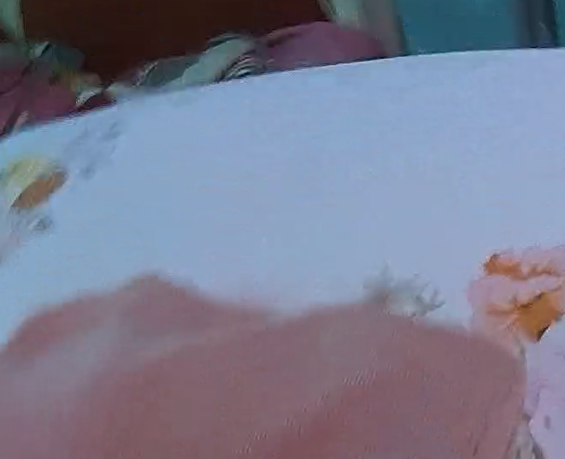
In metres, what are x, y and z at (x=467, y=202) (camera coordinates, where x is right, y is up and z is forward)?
(0.079, 0.013, 0.270)

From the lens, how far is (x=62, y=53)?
1.620 metres

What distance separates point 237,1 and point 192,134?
1.068 m

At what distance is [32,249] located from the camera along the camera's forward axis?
393 mm

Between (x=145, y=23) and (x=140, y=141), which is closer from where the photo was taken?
(x=140, y=141)

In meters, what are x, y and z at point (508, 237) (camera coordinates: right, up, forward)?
(0.088, -0.001, 0.242)

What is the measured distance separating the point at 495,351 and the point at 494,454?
4.0cm

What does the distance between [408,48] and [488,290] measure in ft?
3.742

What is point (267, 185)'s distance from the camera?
1.128 feet

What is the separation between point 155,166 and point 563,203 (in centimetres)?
26.7

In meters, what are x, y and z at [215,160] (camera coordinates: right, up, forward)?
(-0.041, 0.043, 0.393)

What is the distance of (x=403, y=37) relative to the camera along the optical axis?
4.146 feet

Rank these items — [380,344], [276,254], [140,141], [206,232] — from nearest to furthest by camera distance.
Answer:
[380,344] → [276,254] → [206,232] → [140,141]

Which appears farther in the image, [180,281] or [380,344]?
[180,281]

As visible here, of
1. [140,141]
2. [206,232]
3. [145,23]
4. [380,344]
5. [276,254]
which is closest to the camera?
[380,344]

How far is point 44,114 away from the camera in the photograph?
1.494 metres

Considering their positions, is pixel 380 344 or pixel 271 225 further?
pixel 271 225

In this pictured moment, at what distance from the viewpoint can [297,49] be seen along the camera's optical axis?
1318mm

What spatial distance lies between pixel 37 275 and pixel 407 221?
219mm

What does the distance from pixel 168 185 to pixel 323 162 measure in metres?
0.102

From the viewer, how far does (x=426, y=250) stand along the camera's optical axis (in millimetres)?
252

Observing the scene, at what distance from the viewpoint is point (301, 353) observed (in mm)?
193

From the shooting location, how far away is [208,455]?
6.71 inches
